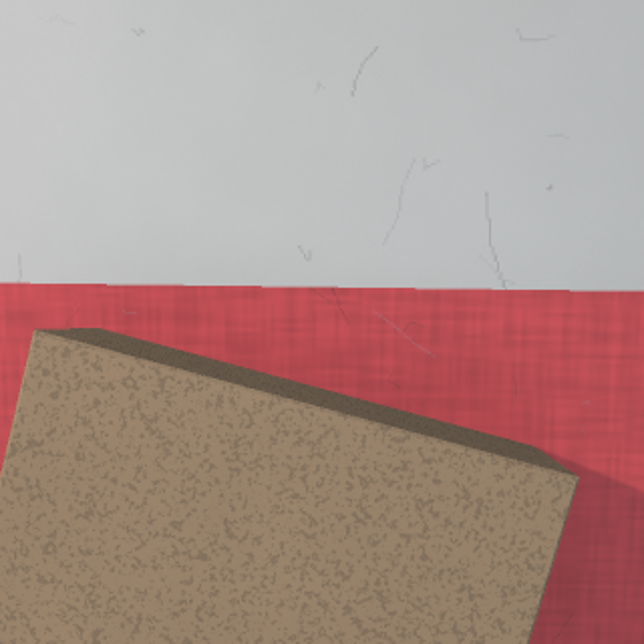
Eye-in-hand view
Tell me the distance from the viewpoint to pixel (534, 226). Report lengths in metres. About 0.244 m.
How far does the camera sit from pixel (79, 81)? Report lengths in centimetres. About 24.9 cm.
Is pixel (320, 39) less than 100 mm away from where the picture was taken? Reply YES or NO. NO.
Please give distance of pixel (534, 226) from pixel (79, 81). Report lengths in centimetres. About 13.1 cm.
